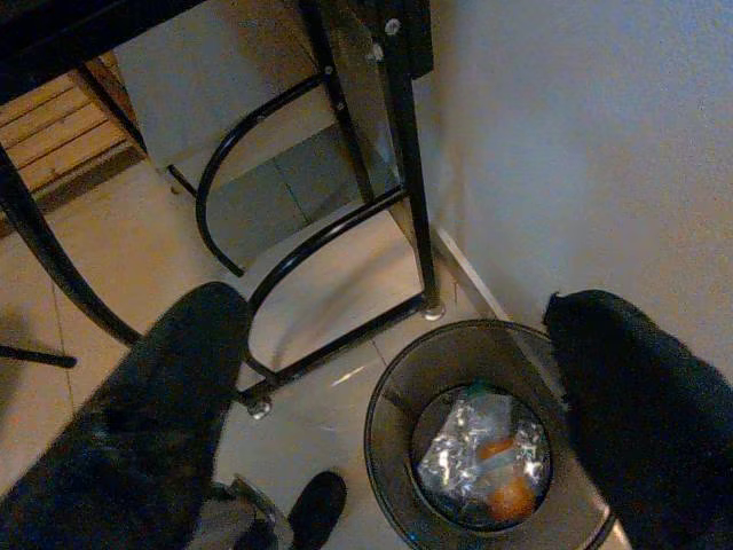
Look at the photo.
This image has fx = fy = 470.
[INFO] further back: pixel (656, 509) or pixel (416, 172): pixel (416, 172)
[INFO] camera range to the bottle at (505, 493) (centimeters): 61.9
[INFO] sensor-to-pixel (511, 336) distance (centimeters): 55.0
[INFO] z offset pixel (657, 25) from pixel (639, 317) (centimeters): 14.7
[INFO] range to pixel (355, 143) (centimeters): 71.1
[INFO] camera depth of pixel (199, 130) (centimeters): 63.3
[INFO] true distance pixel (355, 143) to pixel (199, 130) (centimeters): 22.5
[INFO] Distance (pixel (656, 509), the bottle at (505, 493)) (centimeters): 62.8
